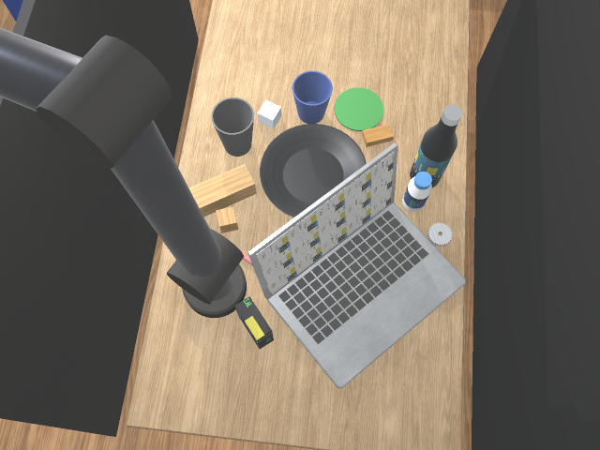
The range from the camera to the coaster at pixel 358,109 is 1.27 m.
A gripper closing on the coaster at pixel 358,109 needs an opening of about 0.10 m.
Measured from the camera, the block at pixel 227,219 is 1.14 m away.
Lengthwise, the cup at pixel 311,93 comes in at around 0.10 m.
